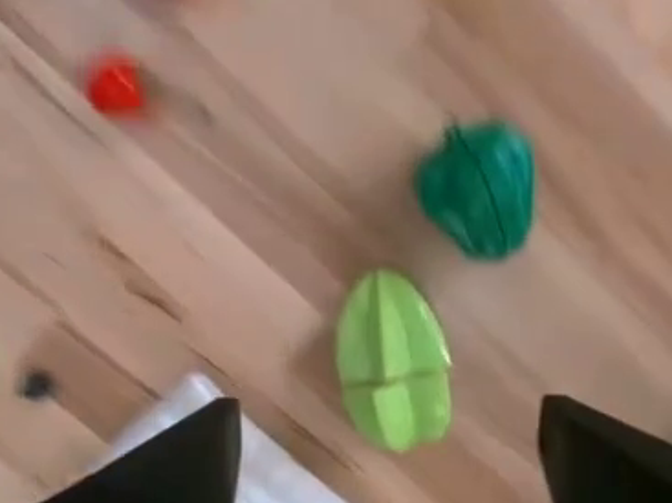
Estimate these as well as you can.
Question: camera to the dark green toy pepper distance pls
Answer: 22.2 cm

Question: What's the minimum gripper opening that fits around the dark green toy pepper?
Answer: 4.4 cm

